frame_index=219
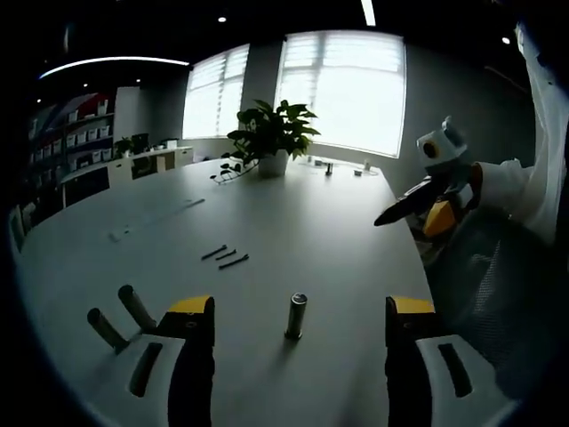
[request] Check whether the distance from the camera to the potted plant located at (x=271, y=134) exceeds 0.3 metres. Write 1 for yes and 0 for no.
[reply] 1
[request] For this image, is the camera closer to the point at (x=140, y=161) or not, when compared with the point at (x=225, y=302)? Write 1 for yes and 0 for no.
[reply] 0
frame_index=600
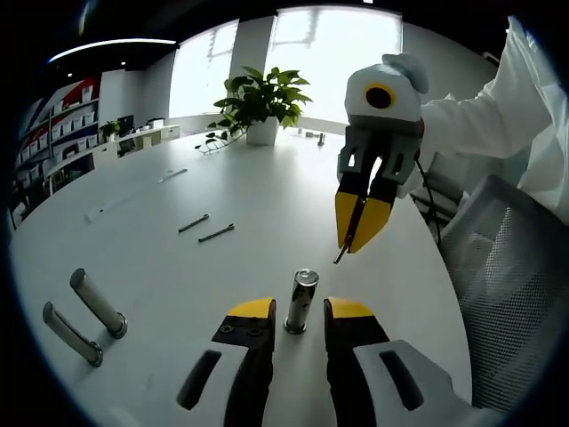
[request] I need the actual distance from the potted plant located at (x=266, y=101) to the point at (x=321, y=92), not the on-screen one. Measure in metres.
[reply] 1.79
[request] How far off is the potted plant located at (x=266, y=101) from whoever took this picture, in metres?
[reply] 0.64
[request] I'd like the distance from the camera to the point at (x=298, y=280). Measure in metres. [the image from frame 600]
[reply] 0.10
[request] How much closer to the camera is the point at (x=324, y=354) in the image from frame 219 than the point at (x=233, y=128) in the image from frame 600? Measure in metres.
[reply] 0.47
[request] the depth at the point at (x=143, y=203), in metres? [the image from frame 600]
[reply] 0.26
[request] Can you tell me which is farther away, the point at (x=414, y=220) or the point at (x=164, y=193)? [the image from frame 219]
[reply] point at (x=414, y=220)
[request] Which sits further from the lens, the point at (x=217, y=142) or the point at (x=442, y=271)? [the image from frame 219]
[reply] point at (x=217, y=142)
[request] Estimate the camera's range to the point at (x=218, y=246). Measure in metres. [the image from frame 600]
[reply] 0.21
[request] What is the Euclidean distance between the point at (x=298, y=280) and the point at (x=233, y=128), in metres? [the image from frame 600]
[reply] 0.68
